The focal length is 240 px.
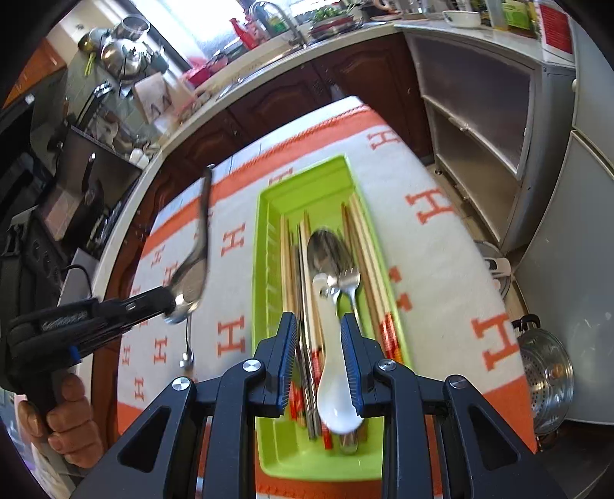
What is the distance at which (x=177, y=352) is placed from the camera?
0.283 meters

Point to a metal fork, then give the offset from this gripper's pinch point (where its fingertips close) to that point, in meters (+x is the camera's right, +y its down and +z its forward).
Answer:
(349, 284), offset (0.027, -0.018, 0.079)

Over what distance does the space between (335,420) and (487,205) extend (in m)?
0.849

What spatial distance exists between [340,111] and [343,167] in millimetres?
253

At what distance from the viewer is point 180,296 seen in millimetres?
163

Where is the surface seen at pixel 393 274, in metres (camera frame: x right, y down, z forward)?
(0.069, 0.010, 0.206)

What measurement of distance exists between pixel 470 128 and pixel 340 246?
0.655 metres

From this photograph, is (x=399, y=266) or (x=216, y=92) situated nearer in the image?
(x=399, y=266)

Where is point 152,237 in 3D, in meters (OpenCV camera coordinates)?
(-0.467, -0.073, 0.541)

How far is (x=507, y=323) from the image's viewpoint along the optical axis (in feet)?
0.455

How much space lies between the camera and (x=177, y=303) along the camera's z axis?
6.33 inches

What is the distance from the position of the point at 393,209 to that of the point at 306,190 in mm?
110

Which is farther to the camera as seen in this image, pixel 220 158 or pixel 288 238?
pixel 220 158

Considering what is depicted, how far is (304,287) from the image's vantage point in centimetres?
23.3

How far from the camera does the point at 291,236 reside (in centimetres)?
28.1

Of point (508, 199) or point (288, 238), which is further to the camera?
point (508, 199)

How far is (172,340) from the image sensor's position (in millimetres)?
299

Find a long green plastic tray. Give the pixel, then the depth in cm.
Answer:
(265, 269), 23.1 cm

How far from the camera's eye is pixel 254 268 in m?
0.218
